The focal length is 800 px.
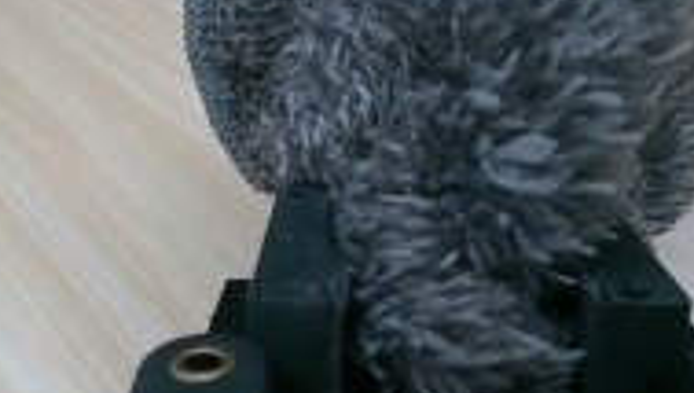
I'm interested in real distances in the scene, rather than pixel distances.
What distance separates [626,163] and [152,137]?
0.654 ft

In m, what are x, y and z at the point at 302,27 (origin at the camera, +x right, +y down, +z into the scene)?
(-0.006, -0.024, 0.112)

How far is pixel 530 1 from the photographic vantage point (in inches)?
3.32

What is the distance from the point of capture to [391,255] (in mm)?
85

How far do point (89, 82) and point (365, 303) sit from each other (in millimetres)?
225

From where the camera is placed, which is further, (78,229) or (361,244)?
(78,229)

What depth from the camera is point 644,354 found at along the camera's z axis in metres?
0.075

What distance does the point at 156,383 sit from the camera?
6.7cm

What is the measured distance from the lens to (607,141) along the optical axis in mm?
82

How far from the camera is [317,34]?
0.106 meters

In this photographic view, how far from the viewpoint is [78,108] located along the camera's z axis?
0.273 meters

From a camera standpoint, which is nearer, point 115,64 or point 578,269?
point 578,269

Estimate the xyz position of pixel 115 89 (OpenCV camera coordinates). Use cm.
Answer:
(-8.0, -3.7, 27.6)

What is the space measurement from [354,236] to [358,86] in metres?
0.020

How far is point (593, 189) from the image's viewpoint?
0.083 metres

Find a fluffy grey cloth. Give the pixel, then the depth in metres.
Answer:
(471, 89), 0.087 metres

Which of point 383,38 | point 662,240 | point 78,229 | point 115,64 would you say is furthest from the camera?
point 115,64

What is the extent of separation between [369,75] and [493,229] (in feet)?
0.083
